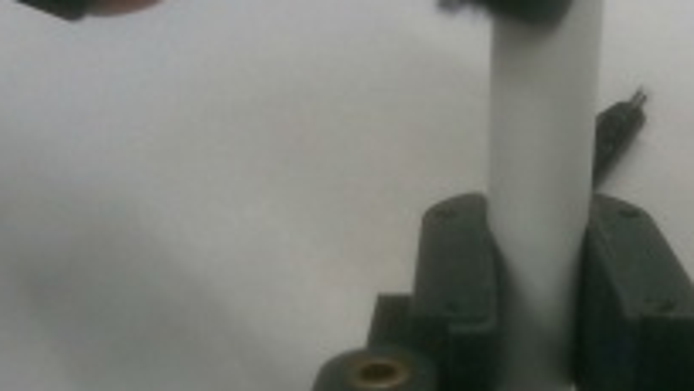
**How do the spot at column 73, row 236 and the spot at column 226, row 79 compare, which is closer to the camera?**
spot at column 73, row 236

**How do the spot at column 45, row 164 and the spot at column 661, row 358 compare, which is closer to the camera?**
spot at column 661, row 358

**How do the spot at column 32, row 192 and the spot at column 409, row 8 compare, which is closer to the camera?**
spot at column 32, row 192

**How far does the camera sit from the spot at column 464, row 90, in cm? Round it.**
23

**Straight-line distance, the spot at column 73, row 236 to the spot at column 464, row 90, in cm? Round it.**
12

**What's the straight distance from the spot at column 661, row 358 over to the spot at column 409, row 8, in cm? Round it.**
22

